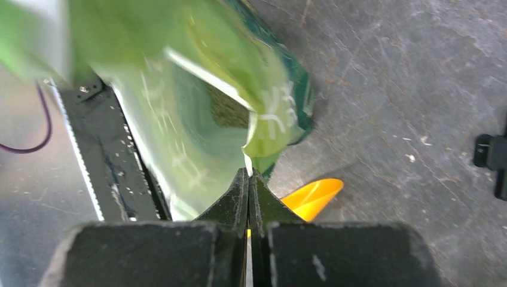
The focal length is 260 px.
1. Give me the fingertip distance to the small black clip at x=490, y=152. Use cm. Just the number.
27.3
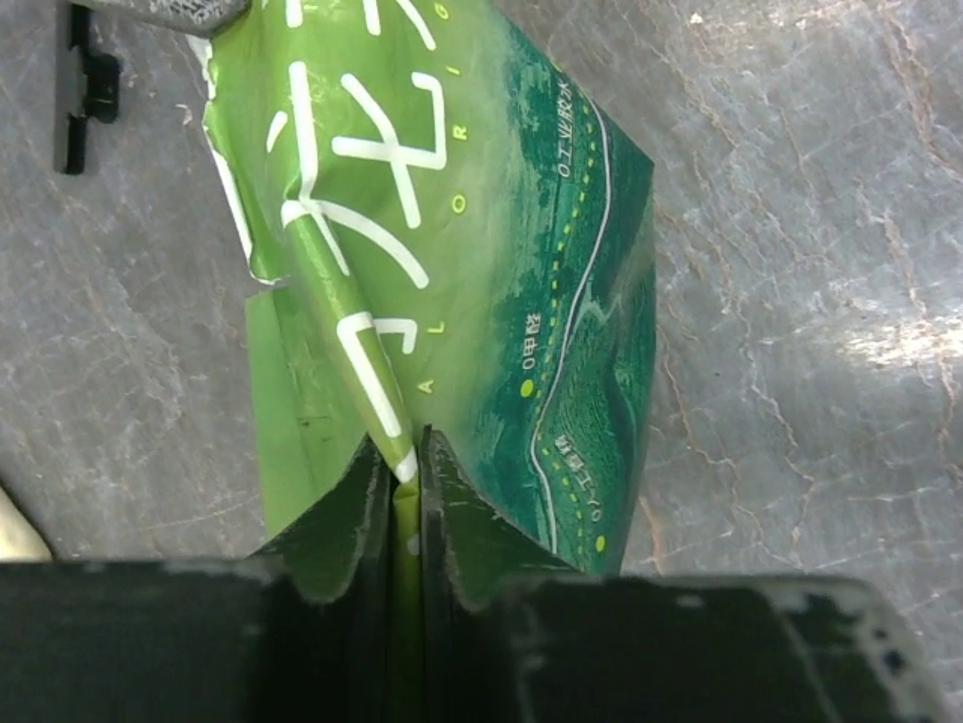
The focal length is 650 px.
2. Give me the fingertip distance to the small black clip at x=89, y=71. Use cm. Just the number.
31.7
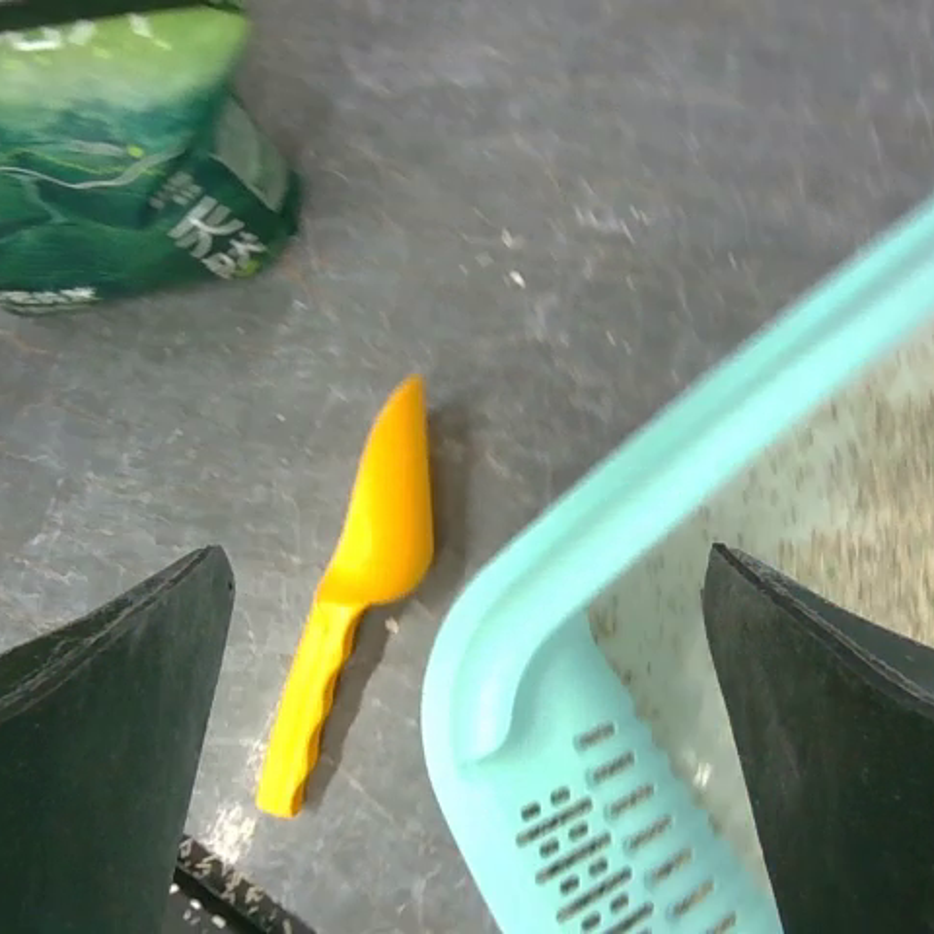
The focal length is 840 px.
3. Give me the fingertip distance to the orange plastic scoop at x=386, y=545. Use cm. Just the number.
25.5
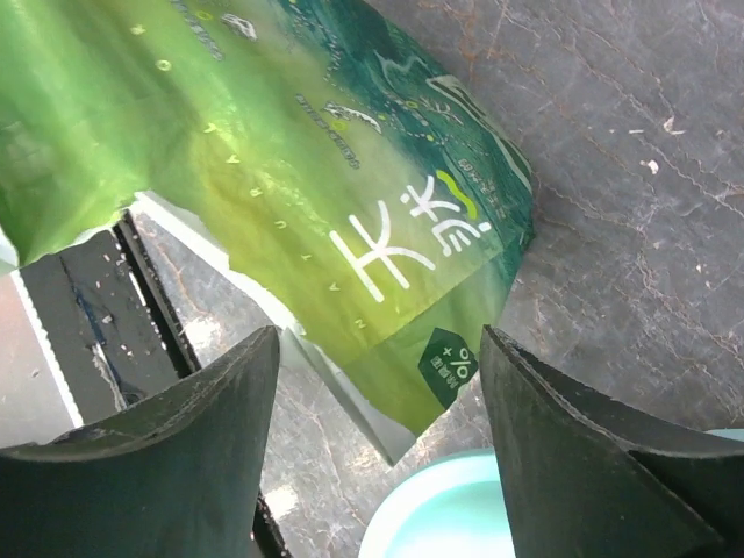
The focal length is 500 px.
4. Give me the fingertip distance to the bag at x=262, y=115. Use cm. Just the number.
8.4
